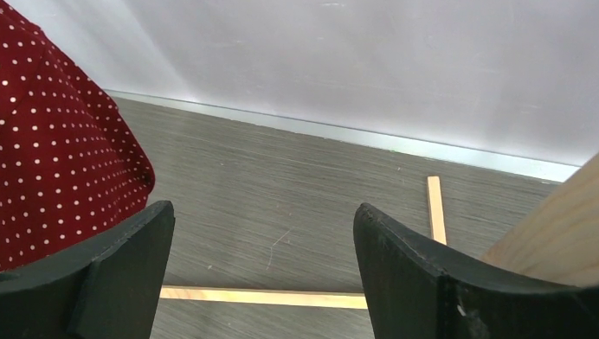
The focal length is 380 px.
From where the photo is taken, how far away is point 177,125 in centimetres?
58.7

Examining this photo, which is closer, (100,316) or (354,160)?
(100,316)

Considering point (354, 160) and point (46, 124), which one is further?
point (354, 160)

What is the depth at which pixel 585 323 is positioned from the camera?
0.049m

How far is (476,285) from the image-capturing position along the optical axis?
69 mm

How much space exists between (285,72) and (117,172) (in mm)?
222

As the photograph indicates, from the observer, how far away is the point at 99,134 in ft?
0.940

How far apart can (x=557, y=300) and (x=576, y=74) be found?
32.7 cm

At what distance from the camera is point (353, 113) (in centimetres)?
47.6

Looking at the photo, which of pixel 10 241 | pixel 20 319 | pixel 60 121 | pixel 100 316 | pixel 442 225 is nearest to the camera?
pixel 20 319

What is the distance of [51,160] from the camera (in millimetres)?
249

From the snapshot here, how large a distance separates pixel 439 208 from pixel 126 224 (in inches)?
15.42

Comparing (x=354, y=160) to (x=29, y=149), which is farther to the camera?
(x=354, y=160)

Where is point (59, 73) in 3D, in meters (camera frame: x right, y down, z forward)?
(-0.178, -0.071, 0.261)

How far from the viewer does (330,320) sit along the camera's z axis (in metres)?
0.429

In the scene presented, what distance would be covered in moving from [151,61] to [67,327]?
1.665 feet

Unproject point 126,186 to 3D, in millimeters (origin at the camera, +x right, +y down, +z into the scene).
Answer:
(-146, 14, 305)

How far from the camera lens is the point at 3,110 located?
228 mm

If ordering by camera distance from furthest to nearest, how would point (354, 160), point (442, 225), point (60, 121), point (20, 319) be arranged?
1. point (354, 160)
2. point (442, 225)
3. point (60, 121)
4. point (20, 319)

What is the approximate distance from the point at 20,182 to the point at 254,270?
29.6 centimetres

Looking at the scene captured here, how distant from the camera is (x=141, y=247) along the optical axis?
0.361ft

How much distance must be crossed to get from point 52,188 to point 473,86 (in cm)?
36.1

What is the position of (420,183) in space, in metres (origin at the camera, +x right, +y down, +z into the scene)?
(0.142, 0.017, 0.458)
